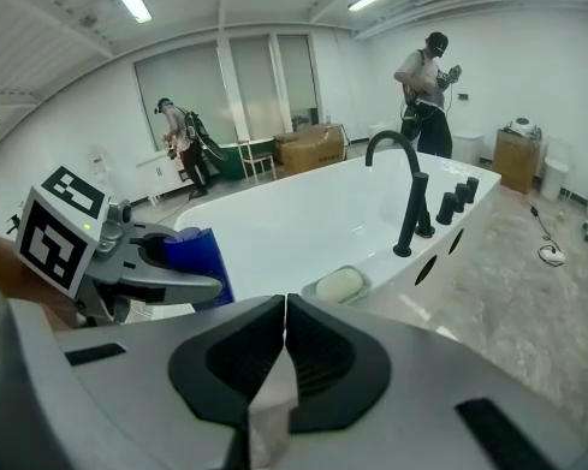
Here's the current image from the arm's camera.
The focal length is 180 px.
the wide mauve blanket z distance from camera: Not visible
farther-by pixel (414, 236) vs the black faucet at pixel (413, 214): 10.0 centimetres
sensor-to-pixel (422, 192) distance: 29.0 centimetres
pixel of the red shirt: Red shirt not found
